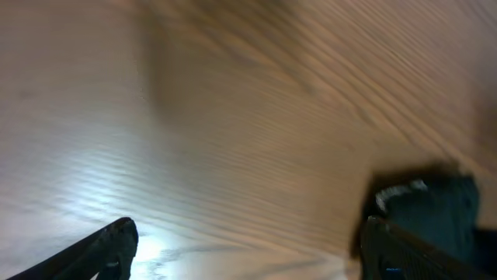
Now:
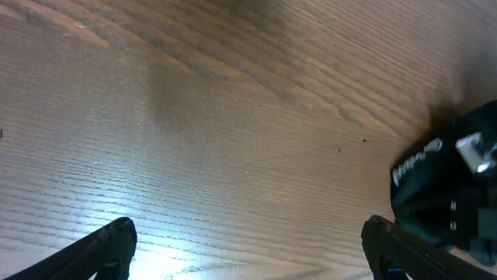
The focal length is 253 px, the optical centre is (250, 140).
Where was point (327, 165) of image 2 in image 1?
[337, 161]
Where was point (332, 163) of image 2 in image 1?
[342, 160]
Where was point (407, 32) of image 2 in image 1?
[431, 40]
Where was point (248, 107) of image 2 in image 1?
[271, 94]
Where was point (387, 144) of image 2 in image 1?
[396, 148]
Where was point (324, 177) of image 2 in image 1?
[333, 173]
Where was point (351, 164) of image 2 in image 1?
[359, 163]
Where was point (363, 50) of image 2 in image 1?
[387, 53]
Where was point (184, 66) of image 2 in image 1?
[214, 44]
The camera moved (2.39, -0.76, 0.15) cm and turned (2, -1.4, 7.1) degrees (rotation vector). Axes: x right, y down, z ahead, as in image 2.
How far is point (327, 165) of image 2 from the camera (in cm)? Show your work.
Same point in image 1: (337, 161)
Lens distortion: small
Corrected for the turn = (337, 161) rotated by (-2, 1.4, -7.1) degrees = (347, 159)
Disparity in x = 347 - 327 = 20 px
Pixels from centre = 347 - 250 = 97 px
Depth = (focal length × move right - pixels from centre × move ahead) / disparity = (253 × 2.39 - 97 × 0.15) / 20 = (604.67 - 14.55) / 20 = 590.12 / 20 = 29.5 cm
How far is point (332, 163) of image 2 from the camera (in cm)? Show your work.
Same point in image 1: (342, 160)
Lens distortion: small
Corrected for the turn = (342, 160) rotated by (-2, 1.4, -7.1) degrees = (352, 157)
Disparity in x = 352 - 332 = 20 px
Pixels from centre = 352 - 250 = 102 px
Depth = (focal length × move right - pixels from centre × move ahead) / disparity = (253 × 2.39 - 102 × 0.15) / 20 = (604.67 - 15.3) / 20 = 589.37 / 20 = 29.5 cm
